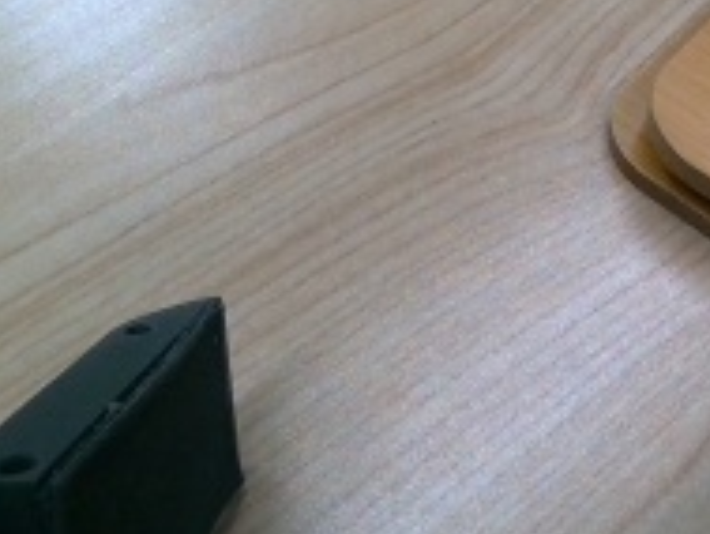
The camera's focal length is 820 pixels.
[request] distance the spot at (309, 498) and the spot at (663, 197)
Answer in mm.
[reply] Estimated: 64 mm.
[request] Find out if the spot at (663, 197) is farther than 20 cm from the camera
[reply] no
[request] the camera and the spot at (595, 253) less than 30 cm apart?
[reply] yes
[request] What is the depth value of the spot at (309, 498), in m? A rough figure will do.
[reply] I'd say 0.10 m.
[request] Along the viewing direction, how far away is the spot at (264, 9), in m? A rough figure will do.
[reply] The spot at (264, 9) sits about 0.14 m away.
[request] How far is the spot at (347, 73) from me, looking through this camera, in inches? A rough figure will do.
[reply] 5 in.
